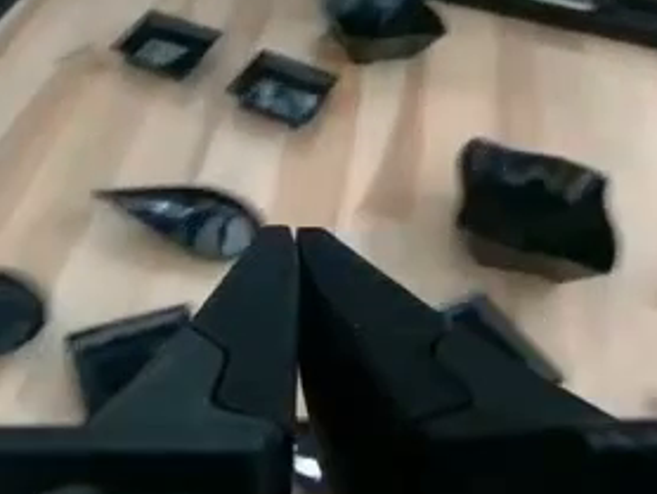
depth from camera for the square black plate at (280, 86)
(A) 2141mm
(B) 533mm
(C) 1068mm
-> B
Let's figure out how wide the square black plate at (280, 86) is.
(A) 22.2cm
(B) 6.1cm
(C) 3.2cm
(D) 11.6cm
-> B
